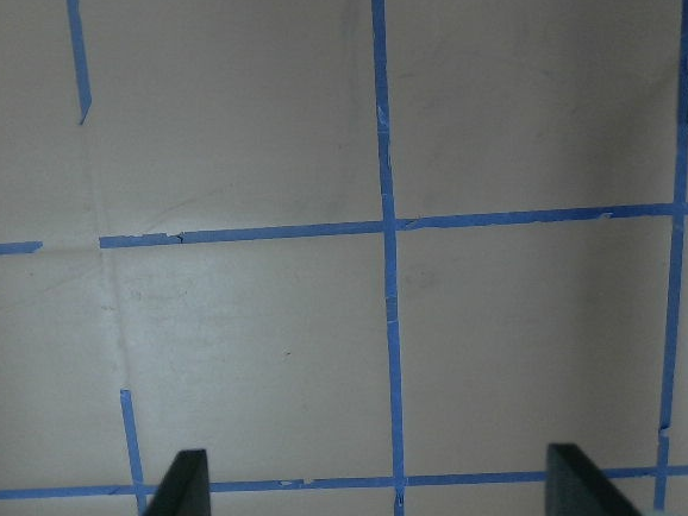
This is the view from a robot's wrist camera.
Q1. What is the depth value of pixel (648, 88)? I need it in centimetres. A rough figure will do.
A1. about 44 centimetres

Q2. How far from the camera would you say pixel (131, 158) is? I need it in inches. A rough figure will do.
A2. about 18 inches

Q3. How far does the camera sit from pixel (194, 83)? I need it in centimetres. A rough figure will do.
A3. about 45 centimetres

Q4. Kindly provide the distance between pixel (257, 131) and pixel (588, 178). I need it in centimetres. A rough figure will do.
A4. about 27 centimetres

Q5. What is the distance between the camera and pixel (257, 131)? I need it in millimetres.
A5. about 455 millimetres

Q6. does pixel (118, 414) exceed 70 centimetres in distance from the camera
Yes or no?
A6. no

